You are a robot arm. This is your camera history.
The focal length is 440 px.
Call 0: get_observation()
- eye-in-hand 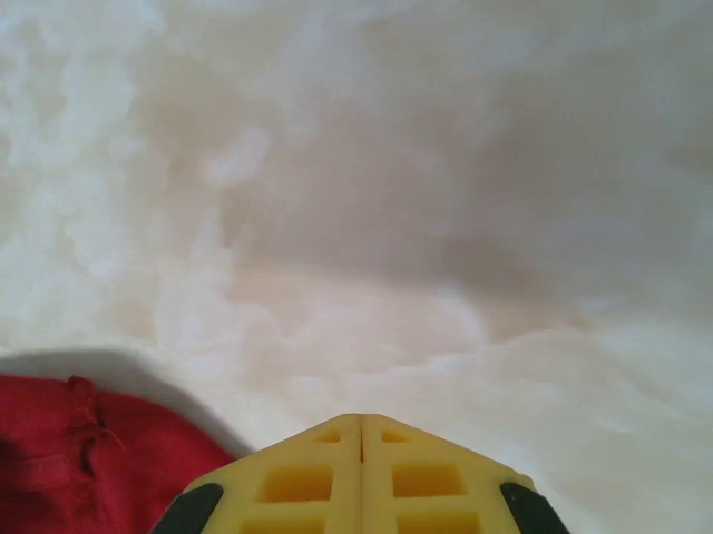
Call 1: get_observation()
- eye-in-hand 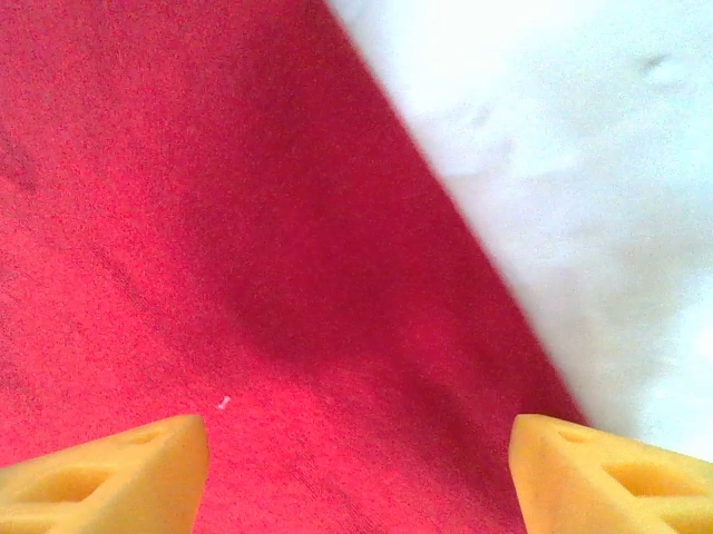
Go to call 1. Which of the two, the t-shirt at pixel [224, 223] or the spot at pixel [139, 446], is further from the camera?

t-shirt at pixel [224, 223]

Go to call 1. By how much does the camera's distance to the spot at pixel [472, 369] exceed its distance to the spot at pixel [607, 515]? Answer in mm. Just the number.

43

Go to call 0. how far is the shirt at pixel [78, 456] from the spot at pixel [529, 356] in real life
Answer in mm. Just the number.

151

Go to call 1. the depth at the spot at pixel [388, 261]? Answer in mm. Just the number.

105

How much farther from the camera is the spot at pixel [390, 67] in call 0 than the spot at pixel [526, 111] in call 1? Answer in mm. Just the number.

54

